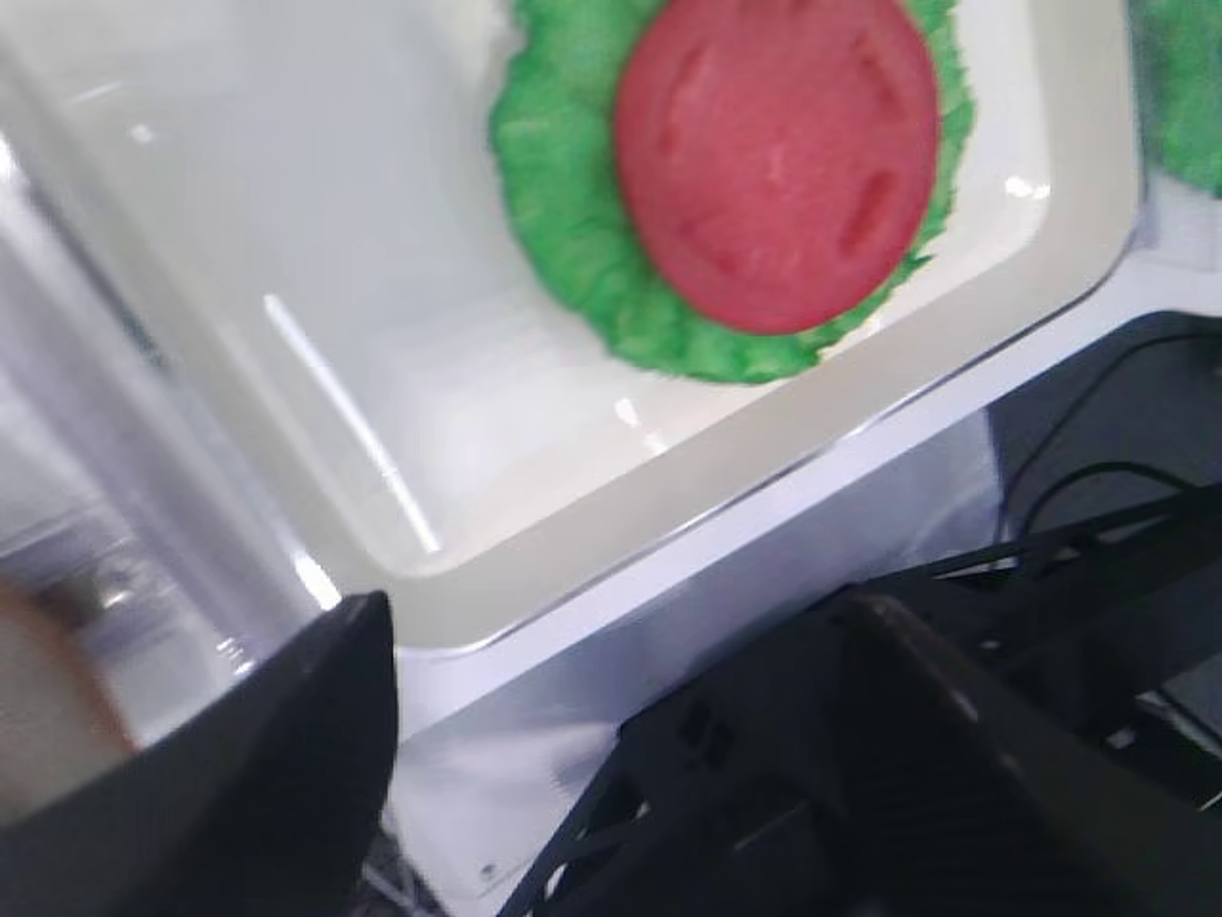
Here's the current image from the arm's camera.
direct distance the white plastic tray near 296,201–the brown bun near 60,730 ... 11.7 centimeters
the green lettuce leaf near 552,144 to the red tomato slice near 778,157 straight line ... 4.8 centimeters
